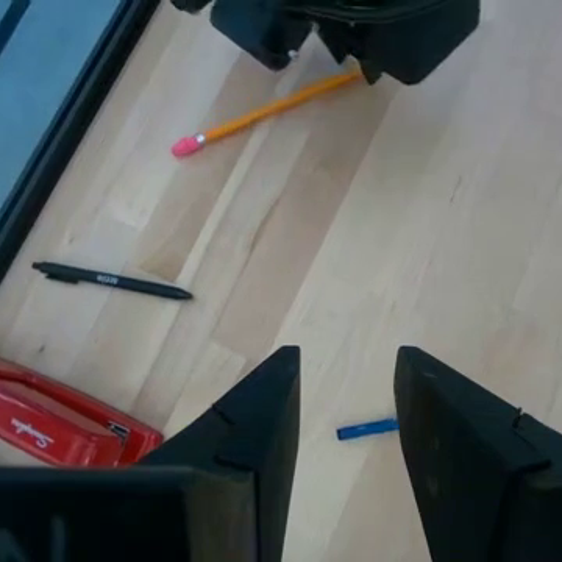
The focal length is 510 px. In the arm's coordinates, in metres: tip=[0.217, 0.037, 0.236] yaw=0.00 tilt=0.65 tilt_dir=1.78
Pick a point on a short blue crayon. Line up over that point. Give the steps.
Short blue crayon: at (366, 428)
Spot straight below the gripper: (379, 414)
Error right in the image ≈ -0.009 m
Error up in the image ≈ -0.009 m
Image right, in the arm's axes = (cos(yaw), sin(yaw)) = (cos(0.00), sin(0.00)) = (1.000, 0.000)
Image up, in the arm's axes = (-sin(yaw), cos(yaw)) = (0.000, 1.000)
Move = error right * image right + error up * image up = -0.009 * (1.000, 0.000) + (-0.009) * (0.000, 1.000) = (-0.009, -0.009) m
Goal = tip + move = (0.217, 0.037) + (-0.009, -0.009) = (0.208, 0.028) m
Length of the move = sqrt((-0.009)^2 + (-0.009)^2) = 0.013 m
Lined up before moving (within 0.02 m)? 0.013 < 0.02, so yes
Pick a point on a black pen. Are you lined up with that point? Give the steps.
Black pen: at (113, 281)
Spot straight below the gripper: (379, 414)
Error right in the image ≈ -0.207 m
Error up in the image ≈ 0.105 m
Image right, in the arm's axes = (cos(yaw), sin(yaw)) = (cos(0.00), sin(0.00)) = (1.000, 0.000)
Image up, in the arm's axes = (-sin(yaw), cos(yaw)) = (0.000, 1.000)
Move = error right * image right + error up * image up = -0.207 * (1.000, 0.000) + 0.105 * (0.000, 1.000) = (-0.207, 0.105) m
Goal = tip + move = (0.217, 0.037) + (-0.207, 0.105) = (0.010, 0.142) m
Length of the move = sqrt((-0.207)^2 + 0.105^2) = 0.232 m
Lined up (within 0.02 m)? 0.232 >= 0.02, so no
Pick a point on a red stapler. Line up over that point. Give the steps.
Red stapler: at (27, 420)
Spot straight below the gripper: (379, 414)
Error right in the image ≈ -0.230 m
Error up in the image ≈ -0.004 m
Image right, in the arm's axes = (cos(yaw), sin(yaw)) = (cos(0.00), sin(0.00)) = (1.000, 0.000)
Image up, in the arm's axes = (-sin(yaw), cos(yaw)) = (0.000, 1.000)
Move = error right * image right + error up * image up = -0.230 * (1.000, 0.000) + (-0.004) * (0.000, 1.000) = (-0.230, -0.004) m
Goal = tip + move = (0.217, 0.037) + (-0.230, -0.004) = (-0.013, 0.033) m
Length of the move = sqrt((-0.230)^2 + (-0.004)^2) = 0.230 m
Lined up before moving (within 0.02 m)? 0.230 >= 0.02, so no
